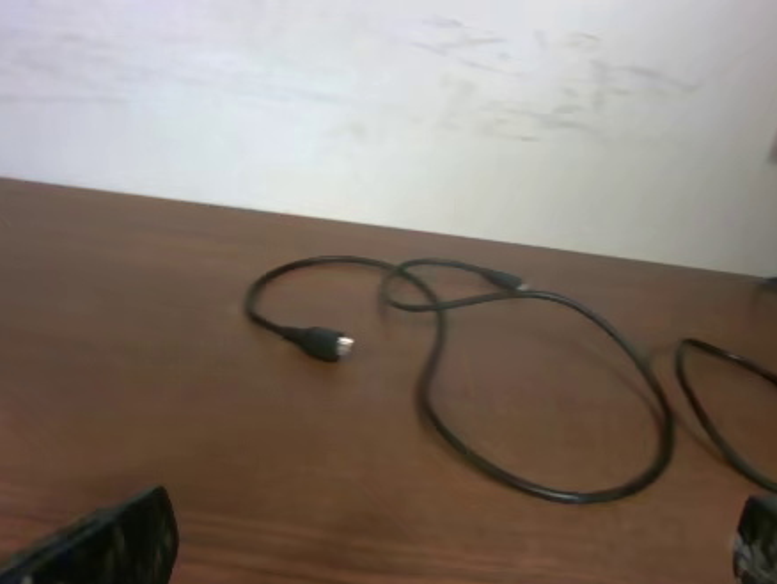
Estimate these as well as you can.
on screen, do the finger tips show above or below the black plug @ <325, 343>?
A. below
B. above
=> A
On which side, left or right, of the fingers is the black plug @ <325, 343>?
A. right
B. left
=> B
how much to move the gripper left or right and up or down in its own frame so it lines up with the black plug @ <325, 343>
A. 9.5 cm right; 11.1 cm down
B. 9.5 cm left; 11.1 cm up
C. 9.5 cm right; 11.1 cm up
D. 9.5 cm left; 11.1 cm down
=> D
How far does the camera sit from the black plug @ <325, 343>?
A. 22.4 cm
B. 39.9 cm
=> B
